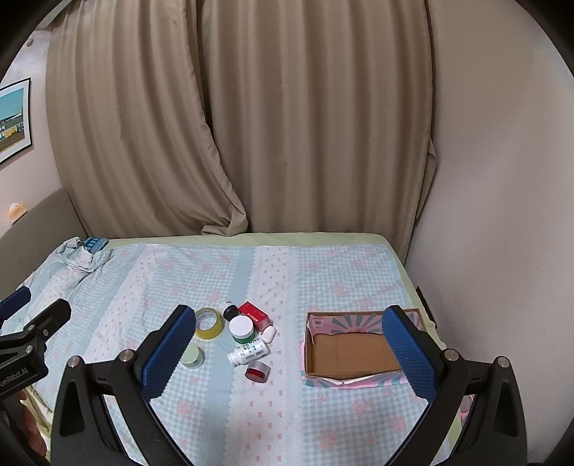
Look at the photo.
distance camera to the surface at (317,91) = 69 centimeters
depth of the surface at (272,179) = 92 centimeters
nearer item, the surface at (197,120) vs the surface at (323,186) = The surface at (197,120)
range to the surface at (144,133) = 77 centimeters
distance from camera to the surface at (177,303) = 68 centimeters
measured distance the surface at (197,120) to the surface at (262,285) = 68 centimeters
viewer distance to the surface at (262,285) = 75 centimeters
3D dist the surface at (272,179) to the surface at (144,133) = 67 centimeters
